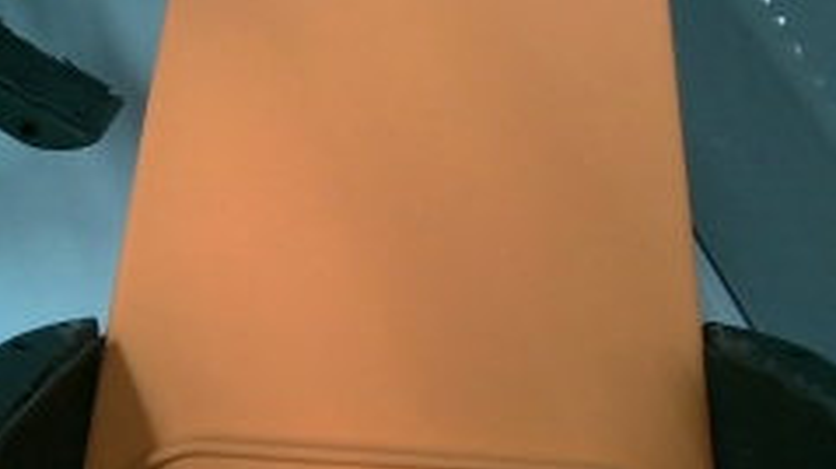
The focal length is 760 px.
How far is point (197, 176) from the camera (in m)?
0.09
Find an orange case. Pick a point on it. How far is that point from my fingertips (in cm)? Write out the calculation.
Where the fingertips would meet: pixel (377, 348), depth ≈ 11.2 cm
Orange case: pixel (404, 365), depth ≈ 8.2 cm
Forward = object depth - fingertip depth = 8.2 - 11.2 = -3.0 cm
Right of the fingertips ≈ 0.1 cm
Down from the fingertips ≈ 0.0 cm
Distance = √(forward² + right² + down²) = √((-3.0)² + 0.1² + 0.0²) = 3.0 cm
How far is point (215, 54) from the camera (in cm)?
9.7
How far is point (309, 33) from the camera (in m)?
0.10
